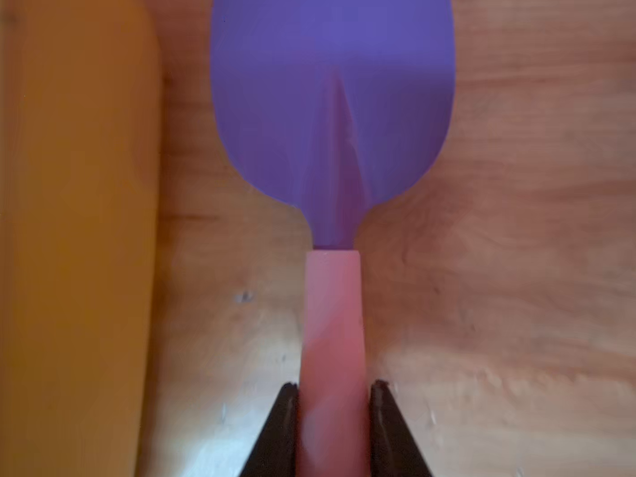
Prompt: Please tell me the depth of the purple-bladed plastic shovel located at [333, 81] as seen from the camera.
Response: 9.2 cm

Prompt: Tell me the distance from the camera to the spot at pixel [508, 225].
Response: 10.4 cm

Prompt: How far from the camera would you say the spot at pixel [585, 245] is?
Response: 10.1 cm

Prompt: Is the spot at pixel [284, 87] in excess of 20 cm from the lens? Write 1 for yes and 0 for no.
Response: 0

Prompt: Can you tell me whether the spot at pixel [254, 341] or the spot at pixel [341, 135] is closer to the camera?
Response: the spot at pixel [341, 135]

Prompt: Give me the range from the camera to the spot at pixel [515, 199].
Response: 10.3 cm

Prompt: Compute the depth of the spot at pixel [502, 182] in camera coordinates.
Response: 10.4 cm

